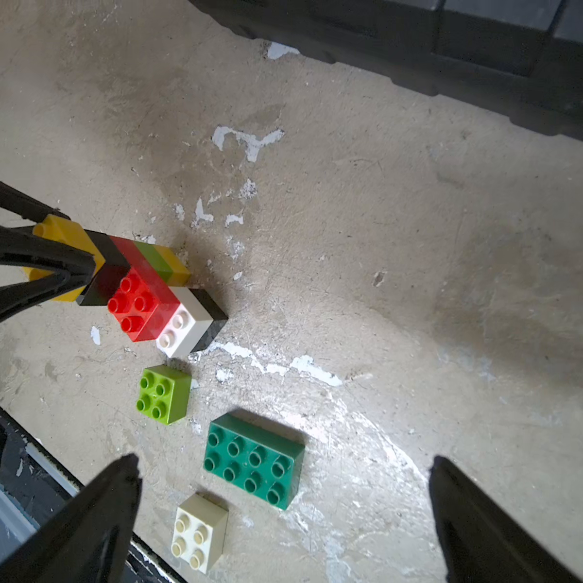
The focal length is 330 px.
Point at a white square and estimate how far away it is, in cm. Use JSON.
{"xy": [199, 527], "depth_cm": 22.6}
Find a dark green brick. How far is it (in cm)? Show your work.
Pixel: (251, 458)
Opposite edges: (207, 441), (298, 479)
Span in the image = sqrt((298 - 207)^2 + (479 - 441)^2) = 99 px
Actual span ≈ 6.4 cm
Distance from the camera = focal length * actual span / span in the image = 330 * 6.4 / 99 = 21.3 cm
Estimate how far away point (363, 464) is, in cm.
20.1
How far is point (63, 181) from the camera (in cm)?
32.9
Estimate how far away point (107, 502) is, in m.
0.081
